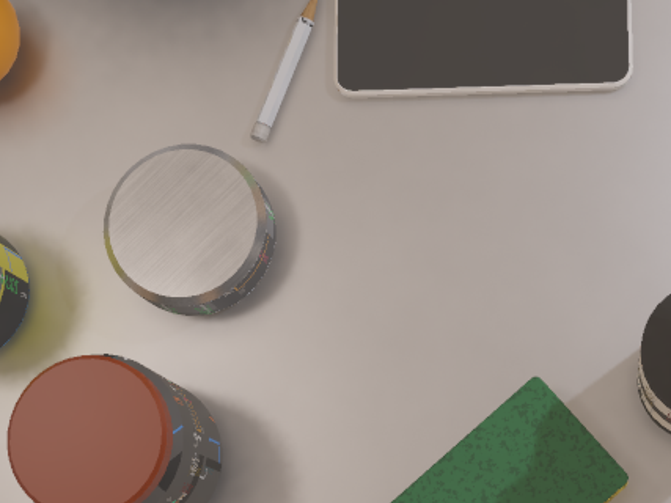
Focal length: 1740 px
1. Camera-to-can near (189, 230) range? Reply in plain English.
The camera is 883 millimetres from the can near (189, 230).
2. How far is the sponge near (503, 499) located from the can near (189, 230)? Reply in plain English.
~207 millimetres
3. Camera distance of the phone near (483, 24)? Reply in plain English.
Depth: 911 millimetres.
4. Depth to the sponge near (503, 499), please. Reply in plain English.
Looks like 835 millimetres.
